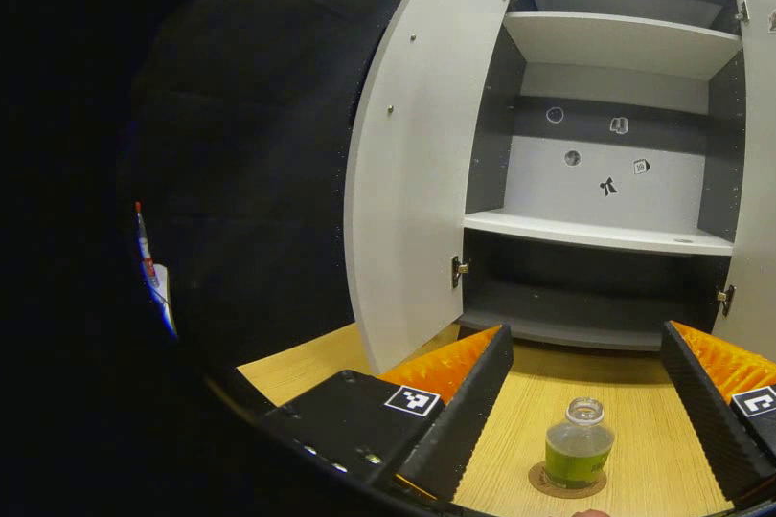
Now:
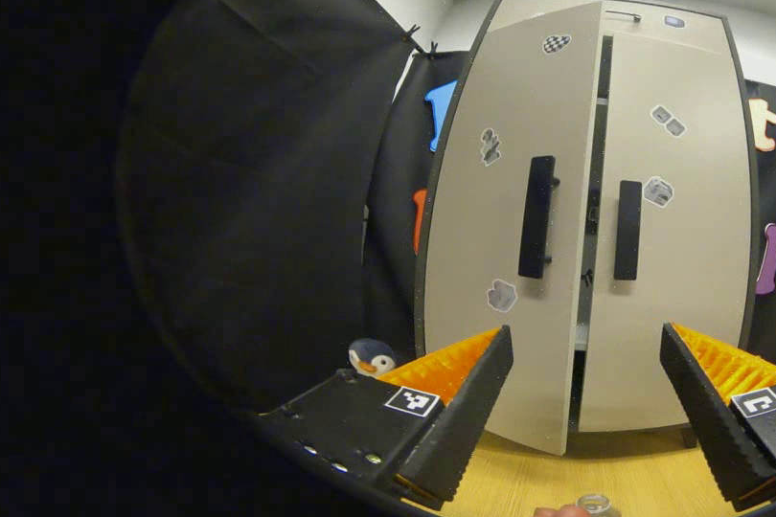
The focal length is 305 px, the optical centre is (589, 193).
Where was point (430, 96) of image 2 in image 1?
hidden
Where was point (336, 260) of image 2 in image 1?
hidden
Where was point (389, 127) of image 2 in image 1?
hidden
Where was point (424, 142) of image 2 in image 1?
hidden
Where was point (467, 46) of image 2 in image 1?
out of view
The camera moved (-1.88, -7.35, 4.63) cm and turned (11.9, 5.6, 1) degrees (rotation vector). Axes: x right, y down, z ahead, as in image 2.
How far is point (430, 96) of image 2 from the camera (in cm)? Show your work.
Match in image 1: hidden, so can't triangulate
Depth by eye ≈ 104.5 cm
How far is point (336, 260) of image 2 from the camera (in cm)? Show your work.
Match in image 1: hidden, so can't triangulate
Depth by eye ≈ 65.9 cm
